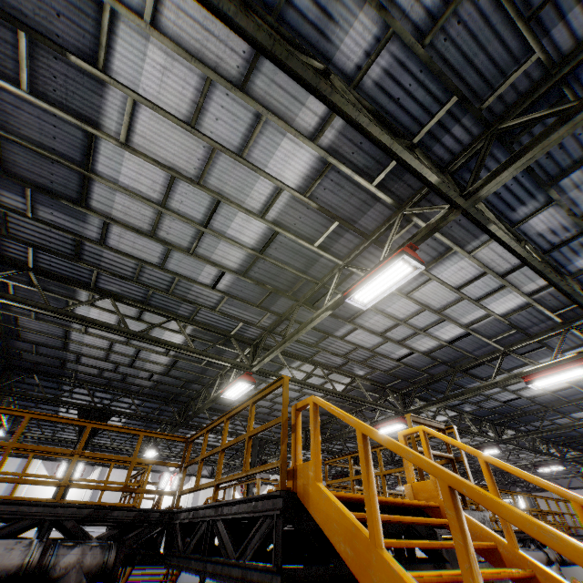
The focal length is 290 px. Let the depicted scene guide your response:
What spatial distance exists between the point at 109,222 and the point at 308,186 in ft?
14.9

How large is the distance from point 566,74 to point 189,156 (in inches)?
238

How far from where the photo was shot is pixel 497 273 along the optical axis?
7.63 m

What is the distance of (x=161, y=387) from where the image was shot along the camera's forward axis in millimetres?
13836

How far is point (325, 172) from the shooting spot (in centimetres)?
554

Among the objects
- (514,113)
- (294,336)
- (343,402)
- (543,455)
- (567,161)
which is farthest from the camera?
(543,455)

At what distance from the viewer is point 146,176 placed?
5.73 metres

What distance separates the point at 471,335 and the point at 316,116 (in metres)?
8.81

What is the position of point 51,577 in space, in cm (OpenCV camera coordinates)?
(-346, 412, 420)

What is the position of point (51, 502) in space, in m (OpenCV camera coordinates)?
(-4.11, 3.61, 5.00)

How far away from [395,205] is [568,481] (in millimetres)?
39990

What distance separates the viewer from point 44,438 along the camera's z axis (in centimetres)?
1708

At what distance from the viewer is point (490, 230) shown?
16.9ft

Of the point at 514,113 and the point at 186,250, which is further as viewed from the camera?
the point at 186,250

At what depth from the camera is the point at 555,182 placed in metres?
5.61

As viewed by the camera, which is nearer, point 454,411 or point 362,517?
point 362,517

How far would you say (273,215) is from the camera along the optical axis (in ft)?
20.9

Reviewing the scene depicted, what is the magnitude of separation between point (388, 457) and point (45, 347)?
2142 centimetres

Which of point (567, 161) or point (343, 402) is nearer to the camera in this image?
point (567, 161)

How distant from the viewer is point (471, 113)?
480 cm

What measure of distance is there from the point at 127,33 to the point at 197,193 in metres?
2.52

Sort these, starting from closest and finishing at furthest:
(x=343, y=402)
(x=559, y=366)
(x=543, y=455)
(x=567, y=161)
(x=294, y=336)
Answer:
(x=567, y=161) → (x=294, y=336) → (x=559, y=366) → (x=343, y=402) → (x=543, y=455)

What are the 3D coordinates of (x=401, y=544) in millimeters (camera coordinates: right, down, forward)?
(998, 2298, 2650)
